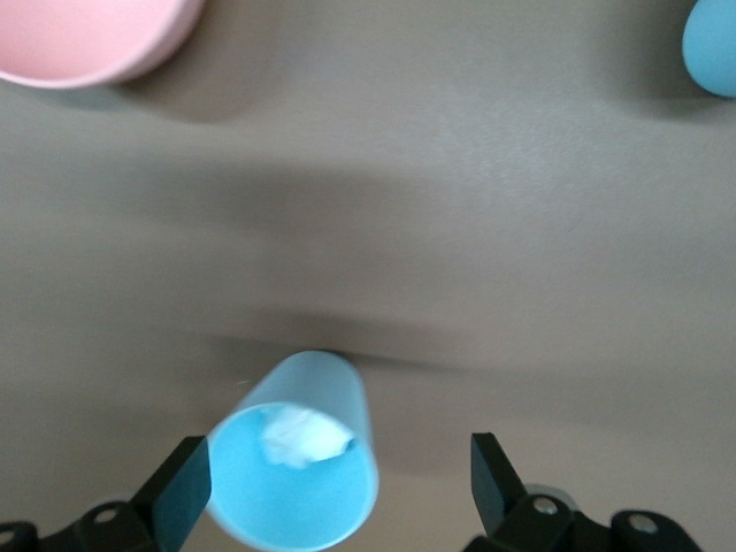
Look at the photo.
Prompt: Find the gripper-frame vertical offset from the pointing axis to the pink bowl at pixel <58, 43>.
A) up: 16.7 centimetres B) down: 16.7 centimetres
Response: A

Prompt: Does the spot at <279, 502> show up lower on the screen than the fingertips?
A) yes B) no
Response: A

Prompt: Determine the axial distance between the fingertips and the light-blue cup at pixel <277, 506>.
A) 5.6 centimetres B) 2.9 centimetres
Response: A

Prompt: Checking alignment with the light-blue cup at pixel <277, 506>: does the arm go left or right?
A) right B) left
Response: B

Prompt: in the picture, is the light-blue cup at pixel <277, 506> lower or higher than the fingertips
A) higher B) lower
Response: B

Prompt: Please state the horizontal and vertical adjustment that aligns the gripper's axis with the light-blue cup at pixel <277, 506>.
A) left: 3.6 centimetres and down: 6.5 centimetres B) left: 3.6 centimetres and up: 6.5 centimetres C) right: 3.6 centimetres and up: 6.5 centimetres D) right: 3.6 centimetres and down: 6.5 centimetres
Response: A

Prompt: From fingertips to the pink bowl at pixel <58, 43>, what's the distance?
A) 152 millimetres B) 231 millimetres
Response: B

